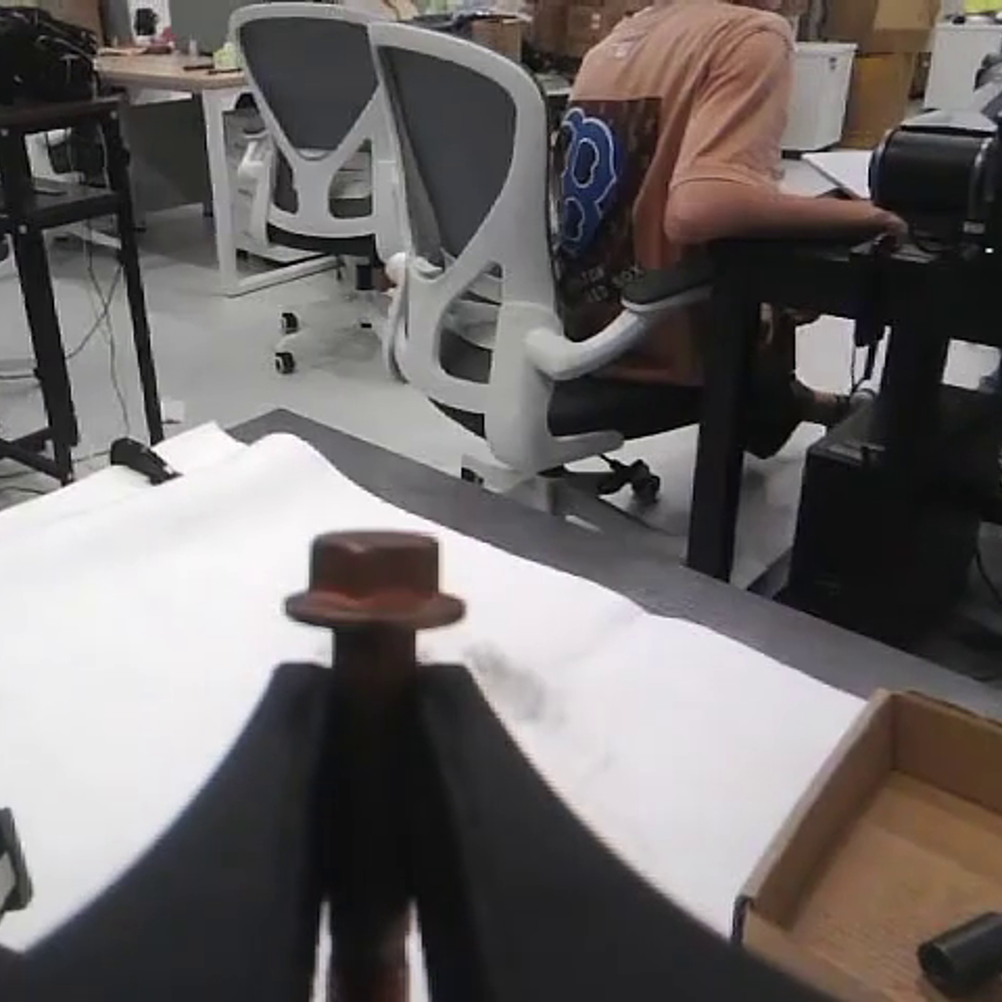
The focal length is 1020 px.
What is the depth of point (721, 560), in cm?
153.8
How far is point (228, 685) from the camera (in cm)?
54.3
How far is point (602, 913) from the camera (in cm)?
7.0
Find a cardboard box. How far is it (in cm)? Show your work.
Location: (884, 78)
Opposite edges: (850, 94), (906, 104)
Size in the image = sqrt((906 - 850)^2 + (104 - 94)^2) = 57 px
Real size: about 30.3 cm
Distance from the camera = focal length * real size / size in the image = 1020 * 30.3 / 57 = 542.2 cm
